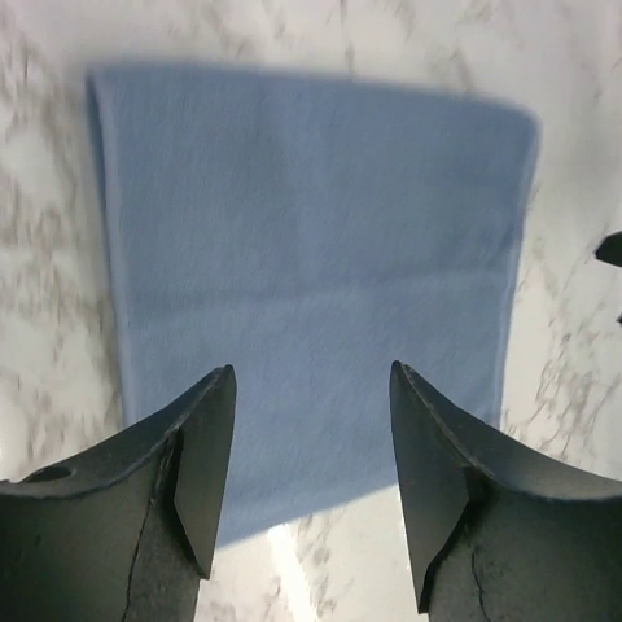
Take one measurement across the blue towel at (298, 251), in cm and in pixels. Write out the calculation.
Physical size ~ 24.3 cm
Edges: (272, 523), (316, 79)
Size in pixels = sqrt((316 - 272)**2 + (523 - 79)**2) = 446 px
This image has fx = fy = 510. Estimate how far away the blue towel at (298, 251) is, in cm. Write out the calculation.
Distance from the camera = focal length * physical size / size in pixels = 510 * 24.3 / 446 = 27.8 cm
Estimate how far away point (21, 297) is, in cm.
20.7
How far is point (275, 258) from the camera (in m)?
0.260
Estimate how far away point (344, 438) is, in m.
0.307
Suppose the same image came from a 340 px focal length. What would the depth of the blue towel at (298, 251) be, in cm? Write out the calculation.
Distance from the camera = focal length * physical size / size in pixels = 340 * 24.3 / 446 = 18.5 cm
